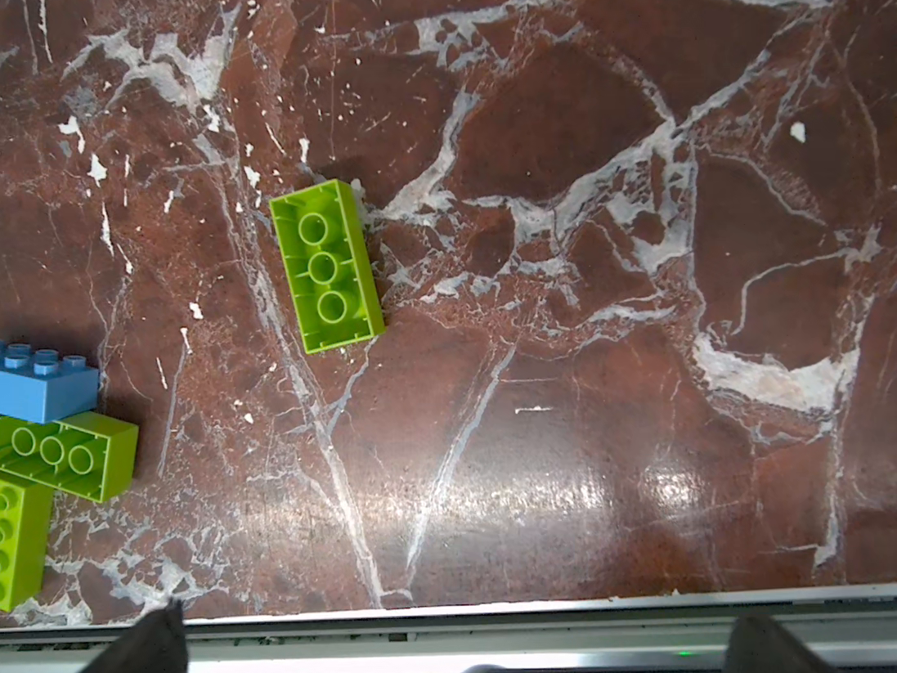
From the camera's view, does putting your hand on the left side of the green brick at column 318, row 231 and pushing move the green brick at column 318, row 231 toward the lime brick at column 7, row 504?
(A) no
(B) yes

A

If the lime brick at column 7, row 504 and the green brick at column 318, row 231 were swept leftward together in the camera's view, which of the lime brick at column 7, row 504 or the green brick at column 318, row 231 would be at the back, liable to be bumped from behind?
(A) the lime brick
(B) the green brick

B

